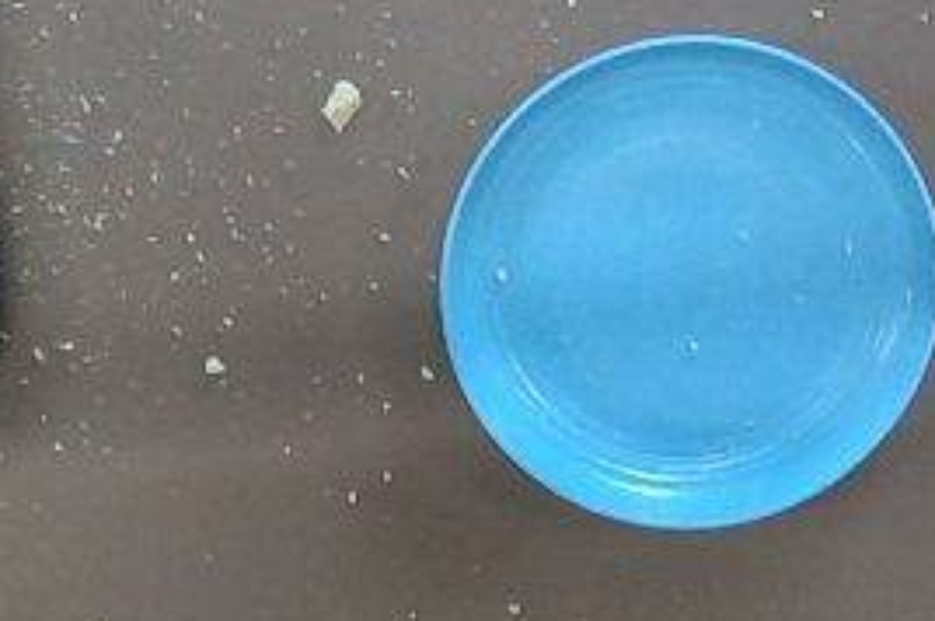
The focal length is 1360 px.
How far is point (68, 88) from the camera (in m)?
0.545
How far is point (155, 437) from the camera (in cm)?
56.7
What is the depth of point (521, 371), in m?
0.551
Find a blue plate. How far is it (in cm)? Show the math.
Pixel: (692, 259)
Edges: (692, 36), (692, 525)
Span in the image = 525 - 36 = 489 px
True span ~ 19.6 cm
Distance from the camera = focal length * true span / span in the image = 1360 * 19.6 / 489 = 54.5 cm
